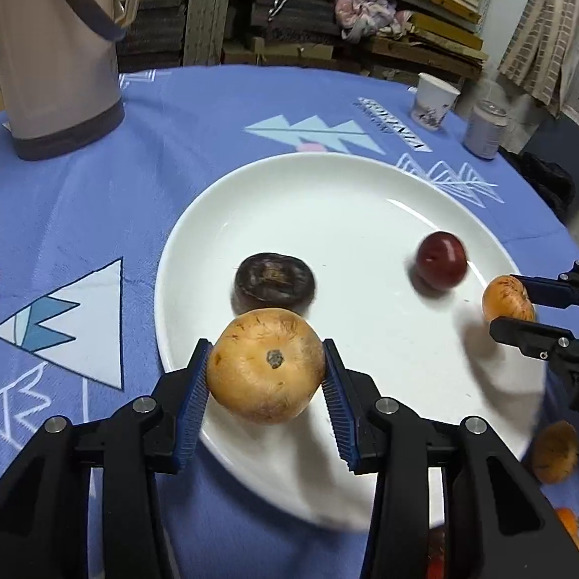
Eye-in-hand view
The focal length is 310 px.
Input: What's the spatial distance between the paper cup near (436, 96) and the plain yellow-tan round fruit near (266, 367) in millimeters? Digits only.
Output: 486
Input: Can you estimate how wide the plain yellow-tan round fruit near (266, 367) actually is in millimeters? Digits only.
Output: 39
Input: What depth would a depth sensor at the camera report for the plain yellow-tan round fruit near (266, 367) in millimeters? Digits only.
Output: 99
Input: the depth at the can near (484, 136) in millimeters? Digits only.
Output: 365
